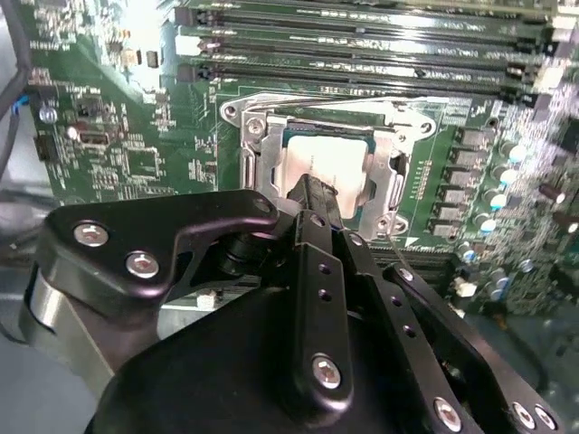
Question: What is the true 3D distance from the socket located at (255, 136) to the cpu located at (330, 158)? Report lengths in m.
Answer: About 0.038 m, straight-line.

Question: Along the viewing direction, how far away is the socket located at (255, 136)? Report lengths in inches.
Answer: Its depth is about 6.8 in.

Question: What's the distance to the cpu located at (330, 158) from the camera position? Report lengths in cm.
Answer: Somewhere near 17.5 cm.

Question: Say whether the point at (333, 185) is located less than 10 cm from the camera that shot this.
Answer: no

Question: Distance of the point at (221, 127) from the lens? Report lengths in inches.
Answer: Roughly 6.9 in from the viewpoint.

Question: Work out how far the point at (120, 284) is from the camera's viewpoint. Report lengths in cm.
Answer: It's 6.4 cm away.

